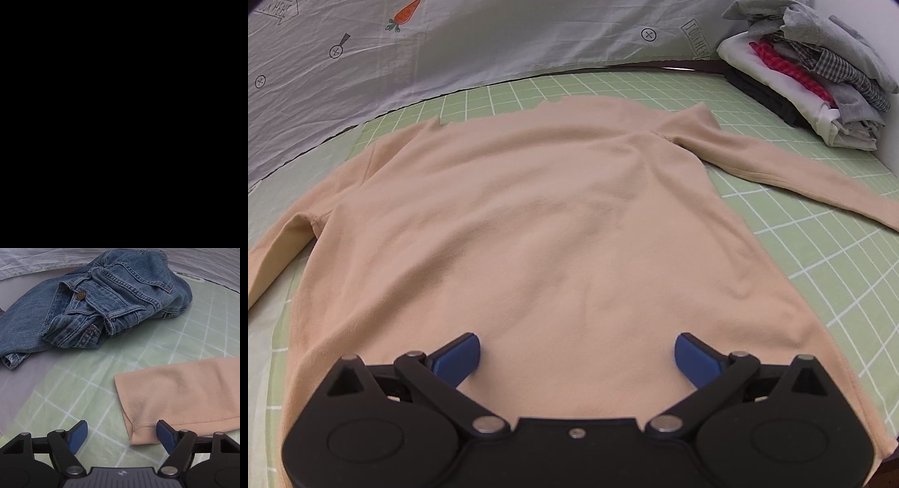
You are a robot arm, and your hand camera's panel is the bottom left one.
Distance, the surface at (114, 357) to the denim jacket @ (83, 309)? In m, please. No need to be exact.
0.09 m.

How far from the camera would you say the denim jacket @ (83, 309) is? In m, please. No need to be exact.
0.22 m.

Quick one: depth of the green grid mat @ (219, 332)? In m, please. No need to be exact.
0.24 m.

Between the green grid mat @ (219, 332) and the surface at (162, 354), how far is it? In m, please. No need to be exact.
0.13 m.

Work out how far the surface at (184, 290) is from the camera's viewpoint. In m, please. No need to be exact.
0.26 m.

